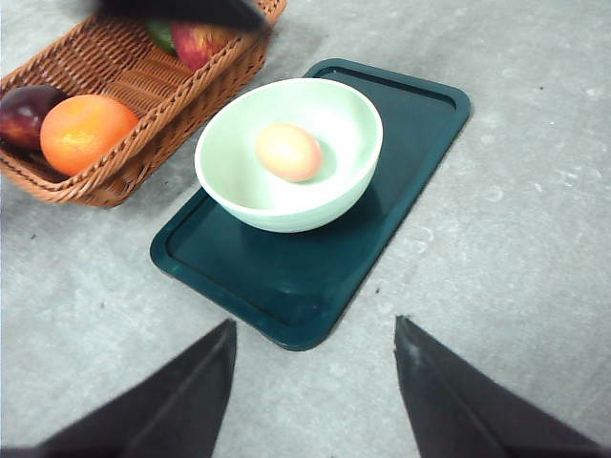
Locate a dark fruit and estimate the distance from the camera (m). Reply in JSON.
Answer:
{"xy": [28, 113], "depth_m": 0.365}

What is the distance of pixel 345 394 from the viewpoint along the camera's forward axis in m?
0.263

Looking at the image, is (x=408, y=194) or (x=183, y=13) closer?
(x=183, y=13)

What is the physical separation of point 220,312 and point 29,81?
0.303 metres

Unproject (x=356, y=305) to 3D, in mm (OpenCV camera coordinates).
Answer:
(29, 53, 293)

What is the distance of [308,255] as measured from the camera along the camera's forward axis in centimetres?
31.7

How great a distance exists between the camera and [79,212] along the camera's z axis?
1.258 feet

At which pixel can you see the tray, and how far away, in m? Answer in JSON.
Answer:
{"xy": [406, 142], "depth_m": 0.364}

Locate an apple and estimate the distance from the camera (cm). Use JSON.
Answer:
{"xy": [212, 39], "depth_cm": 39.2}

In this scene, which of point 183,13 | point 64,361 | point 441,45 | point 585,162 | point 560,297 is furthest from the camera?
point 441,45

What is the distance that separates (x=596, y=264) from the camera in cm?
28.3

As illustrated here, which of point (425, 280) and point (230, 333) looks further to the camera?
point (425, 280)

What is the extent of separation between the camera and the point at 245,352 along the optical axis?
0.942ft

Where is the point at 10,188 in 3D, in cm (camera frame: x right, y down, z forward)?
(-29.2, -3.8, 41.6)

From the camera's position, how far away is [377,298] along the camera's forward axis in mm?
294

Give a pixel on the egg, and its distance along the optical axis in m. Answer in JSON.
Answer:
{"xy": [287, 150], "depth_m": 0.328}

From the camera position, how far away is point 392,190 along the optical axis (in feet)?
1.108

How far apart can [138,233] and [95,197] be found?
0.141 ft

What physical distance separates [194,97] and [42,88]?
0.467 feet

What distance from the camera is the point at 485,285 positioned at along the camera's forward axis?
287 millimetres

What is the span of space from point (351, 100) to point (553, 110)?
0.573 feet
